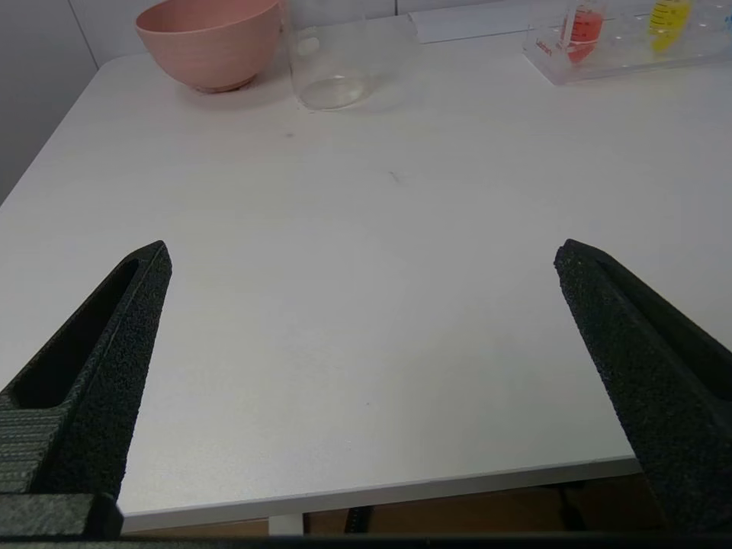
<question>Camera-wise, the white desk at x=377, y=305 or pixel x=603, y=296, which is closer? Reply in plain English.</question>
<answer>Looks like pixel x=603, y=296.</answer>
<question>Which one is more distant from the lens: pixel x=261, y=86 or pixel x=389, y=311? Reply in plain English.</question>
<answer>I think pixel x=261, y=86.</answer>
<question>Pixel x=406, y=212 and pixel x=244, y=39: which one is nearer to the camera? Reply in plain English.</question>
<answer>Pixel x=406, y=212 is closer to the camera.</answer>
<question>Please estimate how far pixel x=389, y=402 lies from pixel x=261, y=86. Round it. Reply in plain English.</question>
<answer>About 37 centimetres, straight-line.</answer>
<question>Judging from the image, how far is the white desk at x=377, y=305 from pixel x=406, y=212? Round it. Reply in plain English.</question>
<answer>Around 8 centimetres, point to point.</answer>
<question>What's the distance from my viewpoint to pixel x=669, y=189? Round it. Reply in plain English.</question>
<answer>About 34 centimetres from the camera.</answer>
